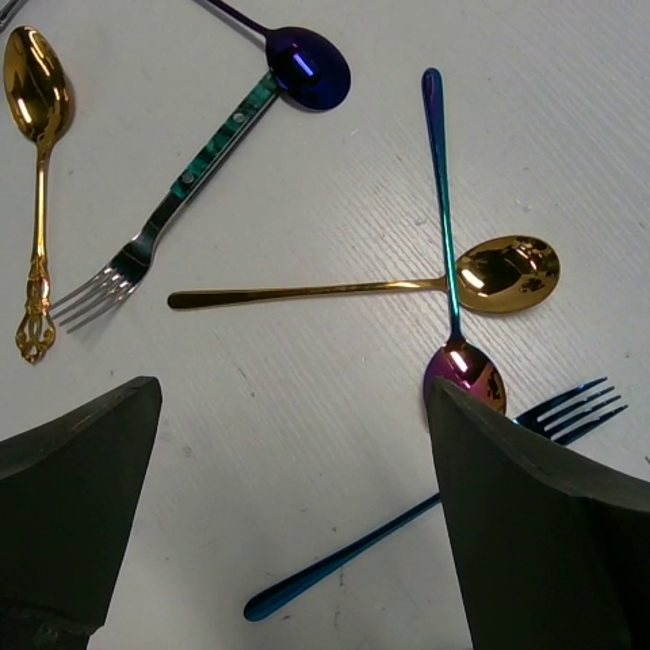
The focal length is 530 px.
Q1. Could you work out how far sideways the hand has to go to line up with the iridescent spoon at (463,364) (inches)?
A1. Should be 3.1in right.

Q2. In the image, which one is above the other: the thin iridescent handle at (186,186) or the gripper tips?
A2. In the image, the thin iridescent handle at (186,186) is above the gripper tips.

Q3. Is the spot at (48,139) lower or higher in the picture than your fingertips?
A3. The spot at (48,139) is higher in the picture.

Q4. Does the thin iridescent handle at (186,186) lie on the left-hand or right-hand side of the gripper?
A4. I'd say left.

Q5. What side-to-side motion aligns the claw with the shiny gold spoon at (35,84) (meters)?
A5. Best guess: 0.165m left.

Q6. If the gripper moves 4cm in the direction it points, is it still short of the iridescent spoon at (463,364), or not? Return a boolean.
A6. True

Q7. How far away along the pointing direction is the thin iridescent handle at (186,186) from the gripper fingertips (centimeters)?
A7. Something like 17.7cm.

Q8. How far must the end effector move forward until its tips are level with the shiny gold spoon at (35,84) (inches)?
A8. Roughly 9.3in ahead of the tips.

